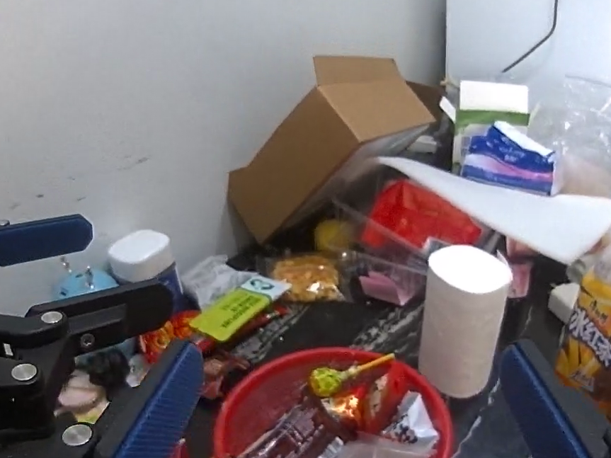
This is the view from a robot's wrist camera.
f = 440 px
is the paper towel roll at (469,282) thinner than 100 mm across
yes

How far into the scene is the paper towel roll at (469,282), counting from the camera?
The camera is 346 mm from the paper towel roll at (469,282).

